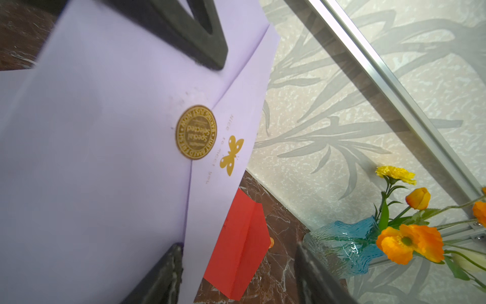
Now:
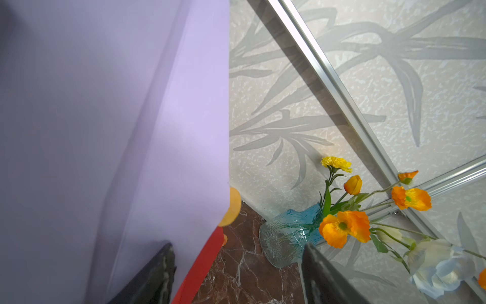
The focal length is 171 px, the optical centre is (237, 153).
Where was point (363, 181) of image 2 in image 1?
[432, 196]
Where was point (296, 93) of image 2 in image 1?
[346, 100]
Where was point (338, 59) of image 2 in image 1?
[397, 61]
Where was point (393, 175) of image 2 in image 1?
[474, 189]
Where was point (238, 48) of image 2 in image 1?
[286, 59]
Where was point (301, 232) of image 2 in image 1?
[353, 246]
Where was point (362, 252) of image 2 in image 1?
[431, 280]
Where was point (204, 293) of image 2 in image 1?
[252, 290]
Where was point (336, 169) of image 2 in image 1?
[394, 180]
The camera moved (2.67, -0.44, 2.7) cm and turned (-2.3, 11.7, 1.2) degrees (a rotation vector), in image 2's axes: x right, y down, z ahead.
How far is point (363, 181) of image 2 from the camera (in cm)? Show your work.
In image 1: (432, 196)
Lens distortion: small
Without the rotation = (432, 196) rotated by (2.3, -11.7, -1.2) degrees = (366, 179)
Parallax in x = 366 - 363 = 3 px, too small to triangulate
Estimated depth ≈ 54.9 cm
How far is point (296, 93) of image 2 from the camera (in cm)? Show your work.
In image 1: (346, 100)
Lens distortion: small
Without the rotation = (346, 100) rotated by (2.3, -11.7, -1.2) degrees = (302, 96)
Parallax in x = 302 - 296 = 6 px, too small to triangulate
Estimated depth ≈ 43.7 cm
